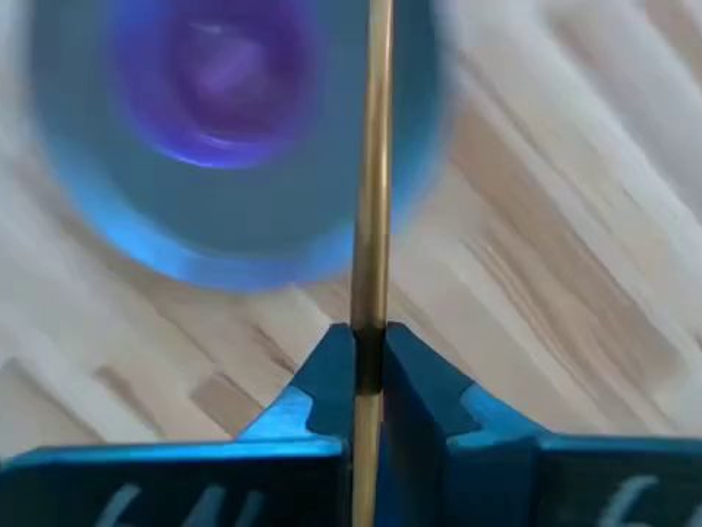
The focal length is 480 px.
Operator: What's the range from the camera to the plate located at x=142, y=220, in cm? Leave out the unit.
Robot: 32
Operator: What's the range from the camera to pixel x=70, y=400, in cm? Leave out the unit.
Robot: 37
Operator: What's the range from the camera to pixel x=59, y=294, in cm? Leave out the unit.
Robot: 35
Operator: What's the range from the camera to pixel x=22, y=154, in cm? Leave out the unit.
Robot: 32
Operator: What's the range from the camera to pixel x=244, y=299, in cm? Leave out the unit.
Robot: 34
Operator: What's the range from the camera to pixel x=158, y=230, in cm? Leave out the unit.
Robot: 32
